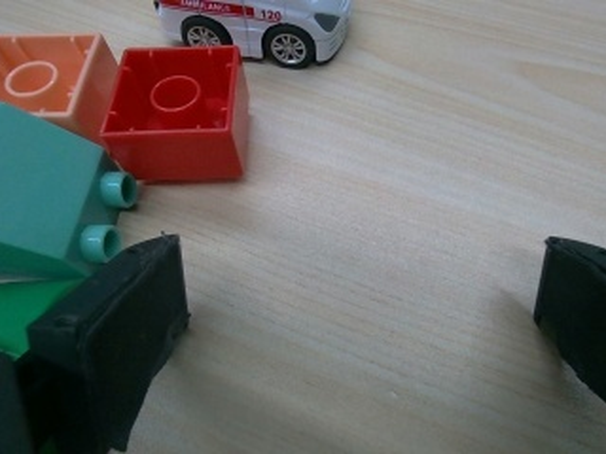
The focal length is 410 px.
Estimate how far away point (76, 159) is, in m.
0.099
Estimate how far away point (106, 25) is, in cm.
15.4
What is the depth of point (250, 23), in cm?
13.0
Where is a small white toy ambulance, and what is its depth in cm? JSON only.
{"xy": [288, 31], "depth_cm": 13.0}
